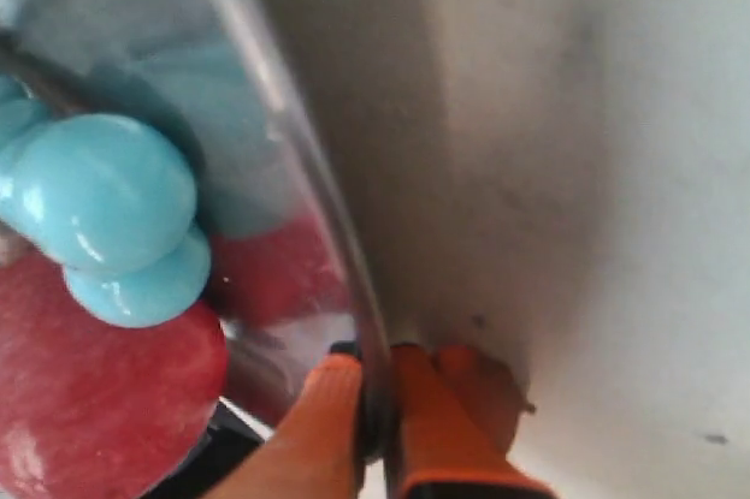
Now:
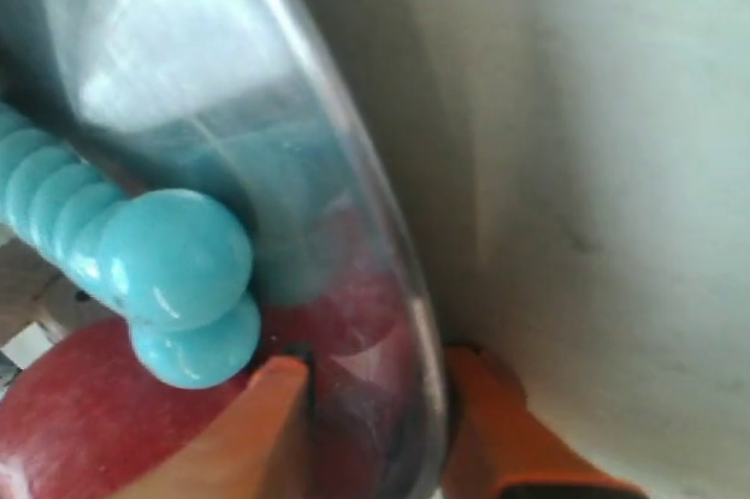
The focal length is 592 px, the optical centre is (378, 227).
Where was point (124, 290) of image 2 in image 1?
moved
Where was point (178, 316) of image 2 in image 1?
moved
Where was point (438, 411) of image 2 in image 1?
on the gripper
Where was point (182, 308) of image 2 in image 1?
moved
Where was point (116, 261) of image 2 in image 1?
moved
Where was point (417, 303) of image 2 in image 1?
moved
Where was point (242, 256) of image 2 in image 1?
moved
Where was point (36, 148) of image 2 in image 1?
out of view
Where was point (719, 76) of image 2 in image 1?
out of view
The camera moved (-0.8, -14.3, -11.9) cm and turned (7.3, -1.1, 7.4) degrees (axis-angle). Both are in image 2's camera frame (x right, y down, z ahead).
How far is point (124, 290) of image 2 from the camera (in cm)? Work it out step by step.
In image 1: it moved, so can't triangulate
Depth ~ 11.0 cm
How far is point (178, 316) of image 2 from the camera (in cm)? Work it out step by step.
In image 1: it moved, so can't triangulate
Depth ~ 11.2 cm
